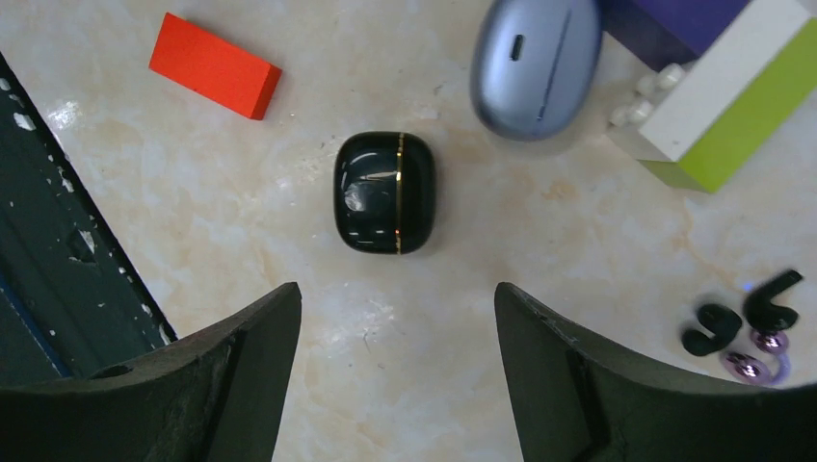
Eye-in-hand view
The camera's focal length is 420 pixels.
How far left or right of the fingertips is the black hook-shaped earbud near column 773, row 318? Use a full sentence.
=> The side offset from the fingertips to the black hook-shaped earbud near column 773, row 318 works out to 16.7 centimetres to the right.
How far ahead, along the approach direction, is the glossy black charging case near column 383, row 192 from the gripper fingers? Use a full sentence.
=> The approach-axis offset between the TCP and the glossy black charging case near column 383, row 192 is 4.3 centimetres.
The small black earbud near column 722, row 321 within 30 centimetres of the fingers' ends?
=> Yes
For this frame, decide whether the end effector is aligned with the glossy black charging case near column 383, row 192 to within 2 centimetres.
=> Yes
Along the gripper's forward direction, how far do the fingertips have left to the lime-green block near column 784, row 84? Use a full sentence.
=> For the fingertips to be even with the lime-green block near column 784, row 84, the arm must advance 5.4 centimetres.
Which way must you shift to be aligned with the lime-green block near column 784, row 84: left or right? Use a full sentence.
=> For alignment with the lime-green block near column 784, row 84, the direction of travel is right.
